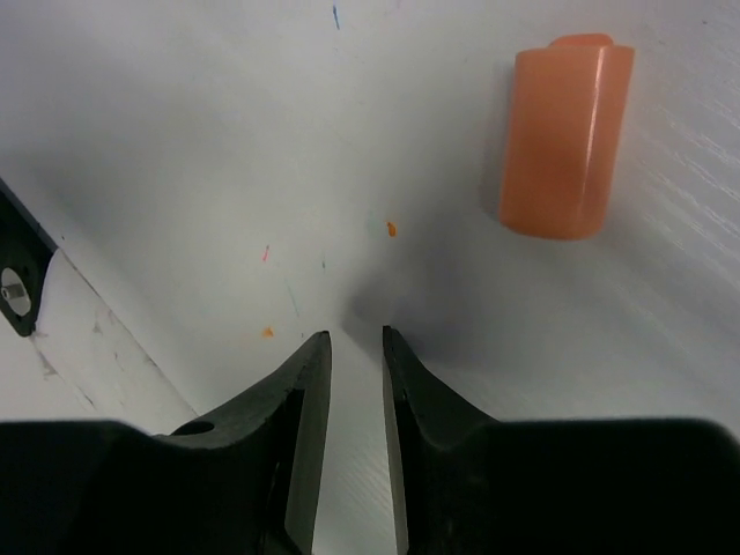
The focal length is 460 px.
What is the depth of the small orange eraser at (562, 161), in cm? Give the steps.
Physical span ≈ 4.6 cm
Edge pixels: (554, 238), (577, 36)
Span in pixels = √((577 − 554)² + (238 − 36)²) = 203 px
Distance from the camera = focal length × physical span / span in pixels = 460 × 4.6 / 203 = 10.4 cm
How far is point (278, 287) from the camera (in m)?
0.171
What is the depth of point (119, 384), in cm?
24.6
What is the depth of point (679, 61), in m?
0.096
